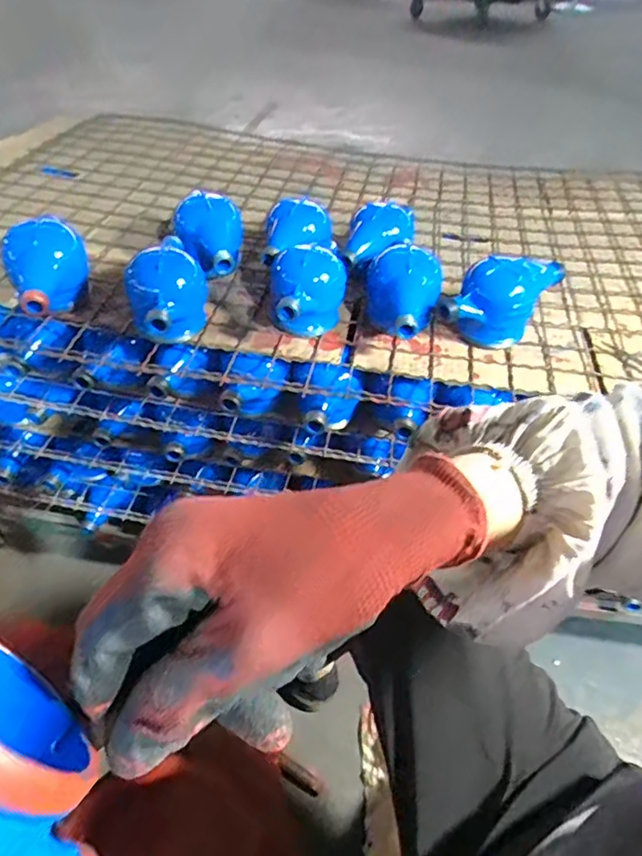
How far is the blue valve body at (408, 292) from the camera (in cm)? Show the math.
Endpoints: (404, 244), (404, 339)
True size: about 11.0 cm
Size in pixels = 339 - 244 = 95 px
Focal length: about 550 px
Depth = focal length * true size / size in pixels = 550 * 11.0 / 95 = 63.7 cm
